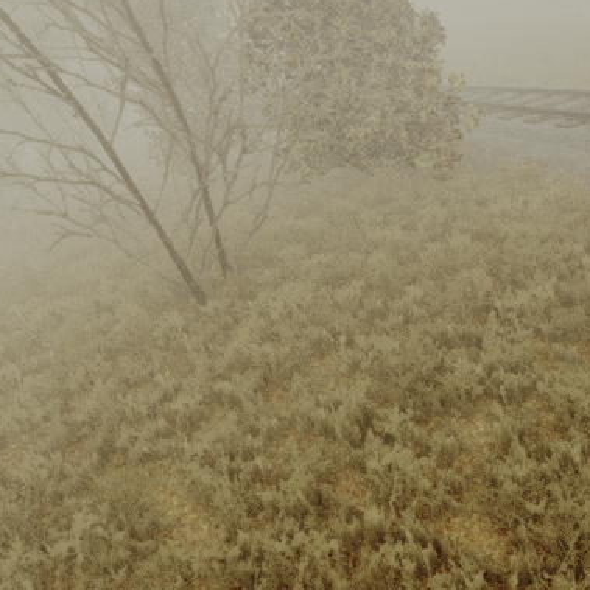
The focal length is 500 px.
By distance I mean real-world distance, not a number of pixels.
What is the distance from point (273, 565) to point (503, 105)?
12482 mm

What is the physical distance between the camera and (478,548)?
396 centimetres

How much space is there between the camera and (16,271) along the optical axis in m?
11.2

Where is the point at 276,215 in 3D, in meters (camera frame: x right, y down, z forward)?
(-0.44, -1.87, 11.34)

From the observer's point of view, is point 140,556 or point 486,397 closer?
point 140,556

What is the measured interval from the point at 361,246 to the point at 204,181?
114 inches

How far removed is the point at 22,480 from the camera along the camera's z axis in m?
5.01

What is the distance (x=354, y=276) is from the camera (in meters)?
7.69

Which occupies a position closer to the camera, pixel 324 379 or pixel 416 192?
pixel 324 379

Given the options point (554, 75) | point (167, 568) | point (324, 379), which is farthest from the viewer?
point (554, 75)

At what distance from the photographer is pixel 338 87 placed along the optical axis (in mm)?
7901

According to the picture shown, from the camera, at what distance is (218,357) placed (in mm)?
6591

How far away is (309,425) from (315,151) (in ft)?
18.5

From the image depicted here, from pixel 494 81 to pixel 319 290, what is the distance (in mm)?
15425

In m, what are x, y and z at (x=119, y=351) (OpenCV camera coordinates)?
(-2.69, 0.82, 7.67)

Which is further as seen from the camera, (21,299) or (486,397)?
(21,299)

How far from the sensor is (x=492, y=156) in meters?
10.7

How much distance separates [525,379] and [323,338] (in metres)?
2.37

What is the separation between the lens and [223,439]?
5093 millimetres

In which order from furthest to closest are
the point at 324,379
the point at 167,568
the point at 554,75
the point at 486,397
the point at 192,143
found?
the point at 554,75, the point at 192,143, the point at 324,379, the point at 486,397, the point at 167,568

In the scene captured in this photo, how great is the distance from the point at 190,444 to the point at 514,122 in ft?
35.5

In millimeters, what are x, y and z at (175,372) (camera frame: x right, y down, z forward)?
(-1610, 1001, 6781)

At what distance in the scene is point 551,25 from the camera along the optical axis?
31382 mm
